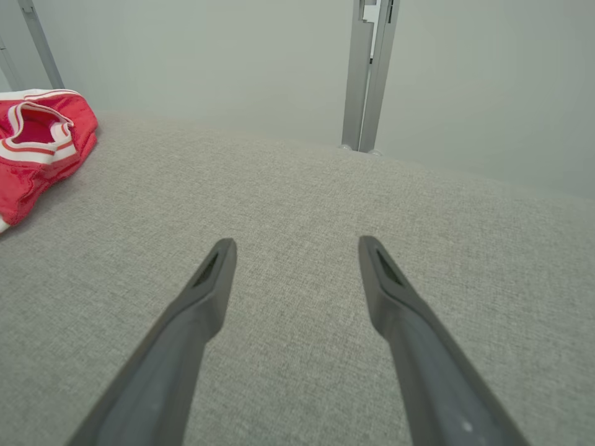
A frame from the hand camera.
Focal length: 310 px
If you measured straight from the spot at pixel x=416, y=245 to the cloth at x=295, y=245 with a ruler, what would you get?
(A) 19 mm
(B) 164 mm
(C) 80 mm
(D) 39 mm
(C)
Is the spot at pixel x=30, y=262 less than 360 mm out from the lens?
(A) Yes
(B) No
(A)
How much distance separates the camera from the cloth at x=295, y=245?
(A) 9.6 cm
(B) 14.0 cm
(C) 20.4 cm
(C)
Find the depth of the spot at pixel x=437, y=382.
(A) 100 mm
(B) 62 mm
(B)
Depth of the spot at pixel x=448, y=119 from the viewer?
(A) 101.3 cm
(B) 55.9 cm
(B)
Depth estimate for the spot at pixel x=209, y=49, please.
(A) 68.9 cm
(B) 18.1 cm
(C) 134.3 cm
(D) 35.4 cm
(A)
